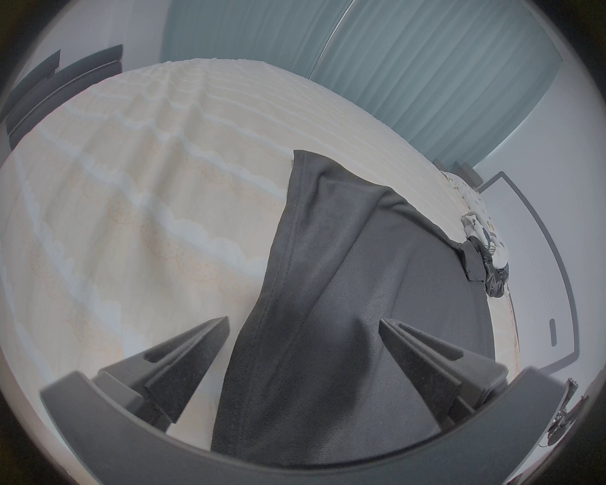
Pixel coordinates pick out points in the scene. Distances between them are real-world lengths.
1. So how far is pixel (329, 265) from pixel (214, 288)? No need to be exact.
Straight line: 0.08 m.
2. Tell me how far into the scene pixel (249, 385) sits, measured from the camera. No need to be exact.
Its depth is about 0.06 m.
3. the depth at pixel (228, 167)? No need to be exact.
Estimated at 0.13 m.
4. From the camera, how far is pixel (423, 148)? No need to be exact.
Close to 1.14 m.
5. How much larger is the depth of pixel (422, 149) than that of pixel (329, 265)? No need to be exact.
1.03 m.
6. Say the depth of pixel (160, 202). No need to be exact.
Around 0.09 m.
7. Please tell me the depth of pixel (214, 288) as seen from the camera. No need to be exact.
It's 0.09 m away.
8. Between pixel (228, 167) and pixel (249, 385), how far is it? No need to be exact.
Somewhere around 0.16 m.
